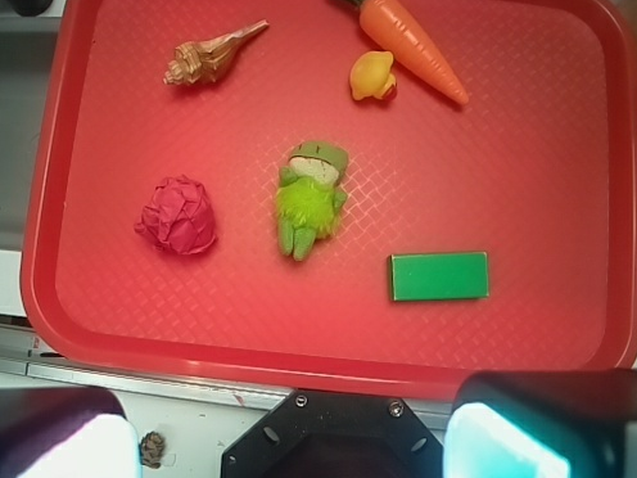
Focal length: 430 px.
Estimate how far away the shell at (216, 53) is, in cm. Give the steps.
Physical span ≈ 2.5 cm
Edge pixels: (212, 39), (222, 74)
Apparent span = √((222 - 212)² + (74 - 39)²) = 36 px
Depth = focal length · physical span / apparent span = 430 · 2.5 / 36 = 29.9 cm
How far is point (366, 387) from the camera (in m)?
0.271
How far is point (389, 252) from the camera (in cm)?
29.2
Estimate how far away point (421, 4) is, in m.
0.306
